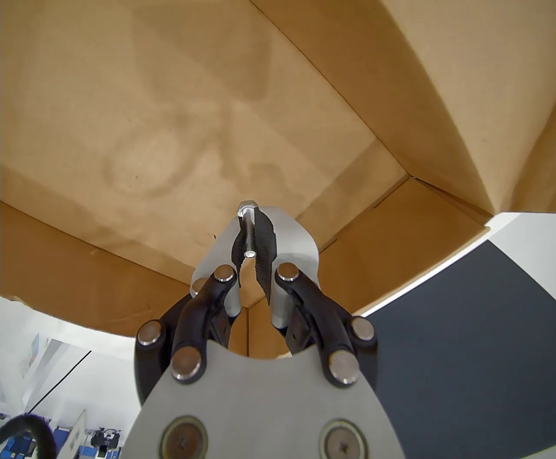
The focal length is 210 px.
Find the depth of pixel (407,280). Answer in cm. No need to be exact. 12 cm, roughly.
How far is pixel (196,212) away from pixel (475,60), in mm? That's roughly 167 mm.
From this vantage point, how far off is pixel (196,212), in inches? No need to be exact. Approximately 6 in.
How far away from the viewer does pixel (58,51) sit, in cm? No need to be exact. It's roughly 10 cm from the lens.
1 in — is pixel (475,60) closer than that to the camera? No.
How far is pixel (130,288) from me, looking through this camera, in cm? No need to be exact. It's 17 cm away.
